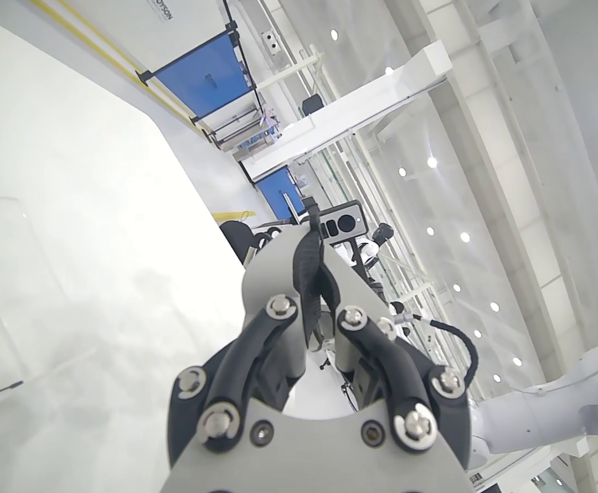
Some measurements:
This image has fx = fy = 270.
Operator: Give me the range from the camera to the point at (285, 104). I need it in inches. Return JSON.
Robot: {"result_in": 208.2}
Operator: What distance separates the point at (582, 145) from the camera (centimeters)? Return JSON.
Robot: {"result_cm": 224.9}
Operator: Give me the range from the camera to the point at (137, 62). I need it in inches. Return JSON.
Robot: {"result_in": 97.2}
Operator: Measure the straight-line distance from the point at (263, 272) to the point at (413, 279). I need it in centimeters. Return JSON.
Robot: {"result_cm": 638.8}
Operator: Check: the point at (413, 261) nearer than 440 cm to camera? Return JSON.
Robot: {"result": false}
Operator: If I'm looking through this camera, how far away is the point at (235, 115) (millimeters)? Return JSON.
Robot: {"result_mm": 4248}
